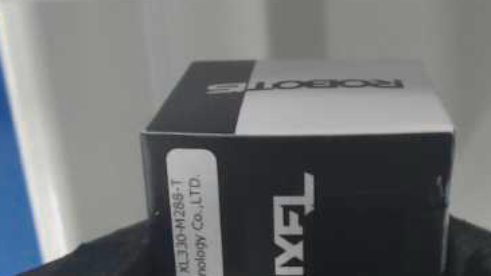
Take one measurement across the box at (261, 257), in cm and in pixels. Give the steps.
Actual span: about 4.4 cm
Edge pixels: (155, 257), (443, 257)
Span in pixels = 443 - 155 = 288 px
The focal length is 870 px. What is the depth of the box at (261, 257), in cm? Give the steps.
Distance from the camera = focal length * actual span / span in pixels = 870 * 4.4 / 288 = 13.3 cm
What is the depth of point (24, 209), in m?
0.243
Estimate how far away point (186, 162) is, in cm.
13.0
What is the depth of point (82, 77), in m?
0.204
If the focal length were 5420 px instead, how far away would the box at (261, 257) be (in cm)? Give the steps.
Distance from the camera = focal length * actual span / span in pixels = 5420 * 4.4 / 288 = 82.8 cm
